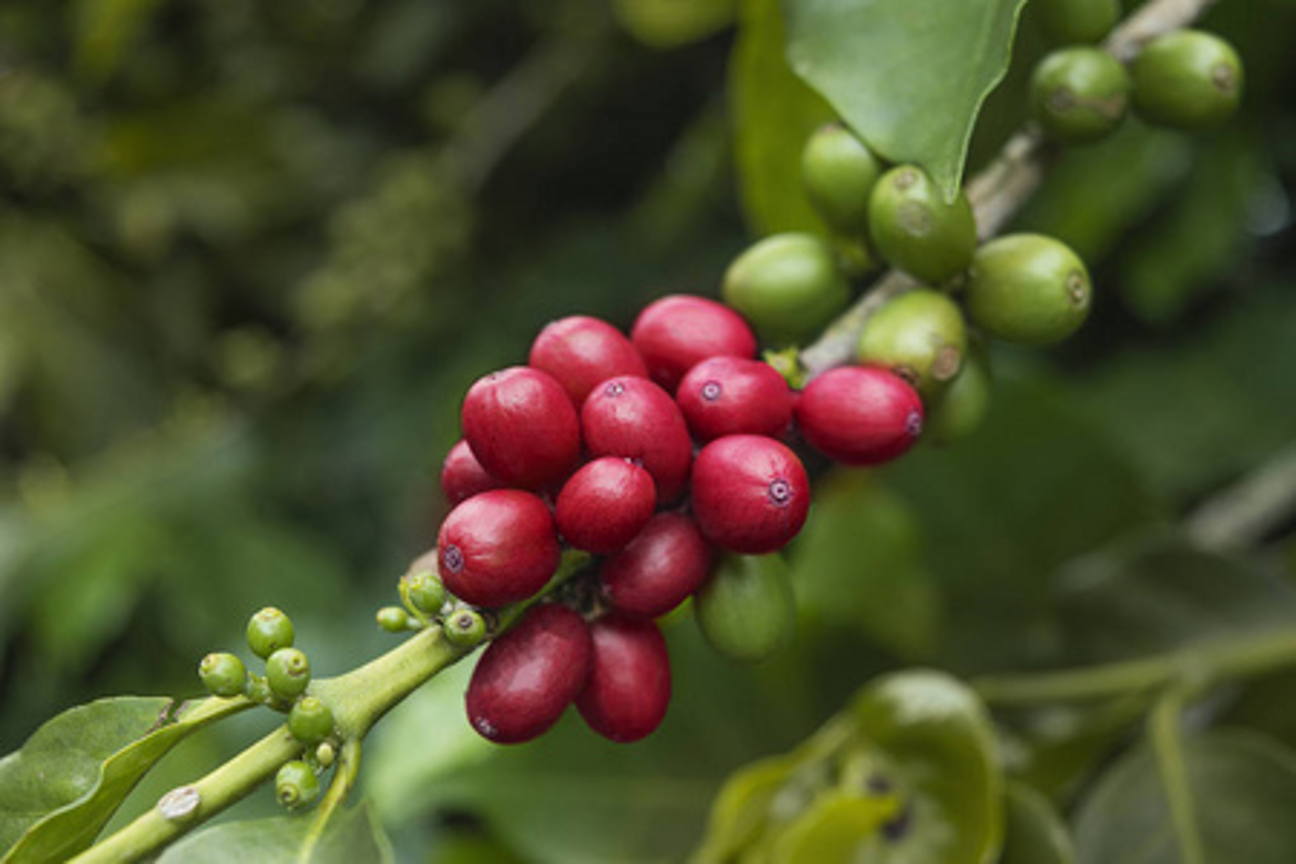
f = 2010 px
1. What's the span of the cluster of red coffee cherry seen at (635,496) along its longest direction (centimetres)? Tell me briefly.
5.3 centimetres.
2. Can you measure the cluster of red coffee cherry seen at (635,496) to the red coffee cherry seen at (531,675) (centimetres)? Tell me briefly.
Roughly 2.0 centimetres in a straight line.
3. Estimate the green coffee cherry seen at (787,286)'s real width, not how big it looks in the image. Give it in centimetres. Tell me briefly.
About 1.2 centimetres across.
